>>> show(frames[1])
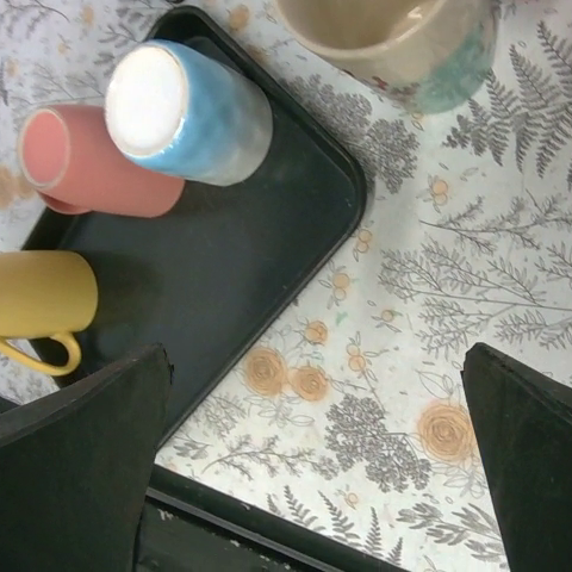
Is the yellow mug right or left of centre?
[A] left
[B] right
[A] left
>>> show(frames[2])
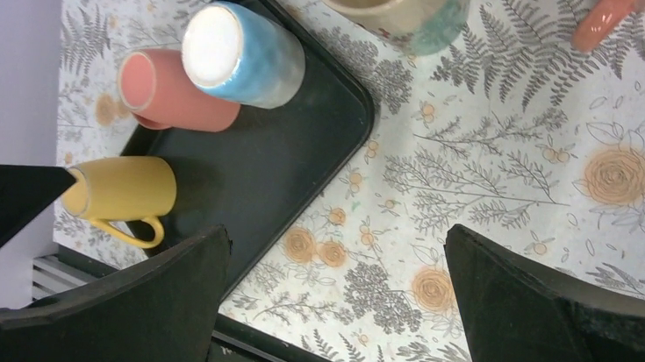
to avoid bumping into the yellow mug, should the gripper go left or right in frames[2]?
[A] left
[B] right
[B] right
